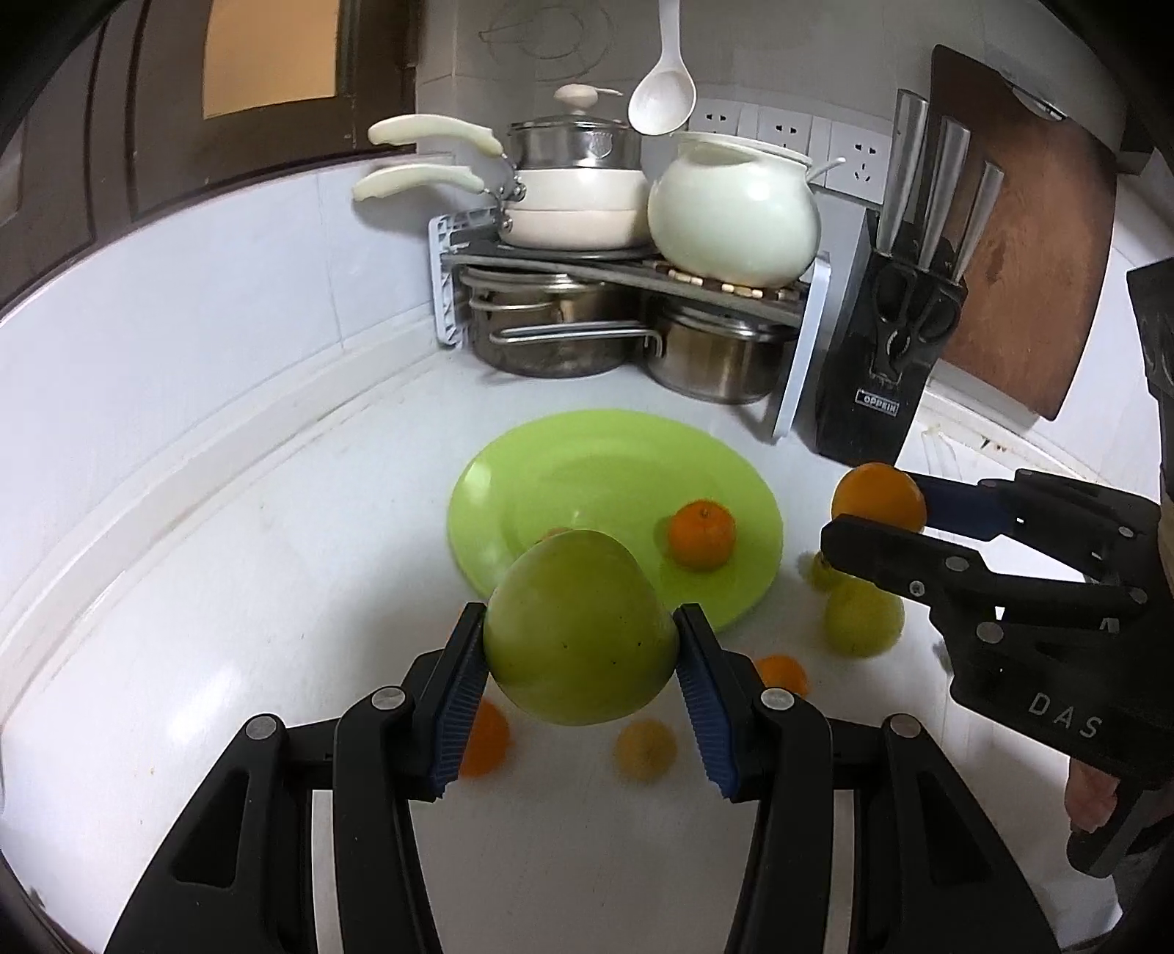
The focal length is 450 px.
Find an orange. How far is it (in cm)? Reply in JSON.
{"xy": [703, 534], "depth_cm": 25.2}
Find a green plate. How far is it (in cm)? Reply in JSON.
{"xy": [613, 472], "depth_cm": 34.1}
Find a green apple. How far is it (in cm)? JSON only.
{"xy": [580, 637], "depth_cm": 8.9}
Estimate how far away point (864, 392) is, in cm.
32.9
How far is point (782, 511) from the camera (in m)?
0.32
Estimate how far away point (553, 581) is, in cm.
9.6
